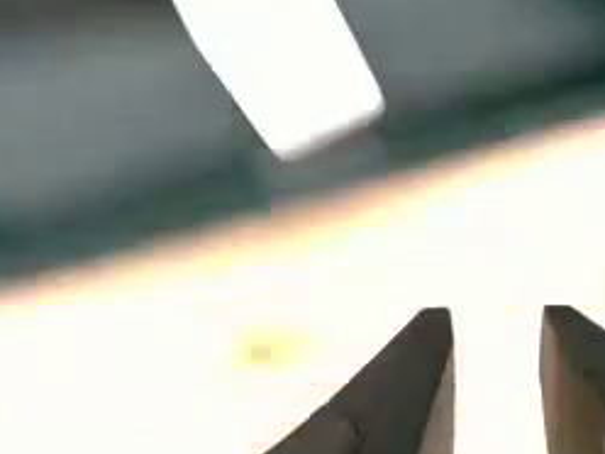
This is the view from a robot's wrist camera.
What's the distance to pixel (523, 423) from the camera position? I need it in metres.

0.258

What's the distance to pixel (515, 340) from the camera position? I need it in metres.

0.252

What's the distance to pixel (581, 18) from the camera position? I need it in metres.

0.225

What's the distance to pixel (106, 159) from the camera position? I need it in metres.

0.233

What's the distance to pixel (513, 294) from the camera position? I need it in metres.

0.248

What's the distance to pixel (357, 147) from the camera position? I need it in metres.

0.229

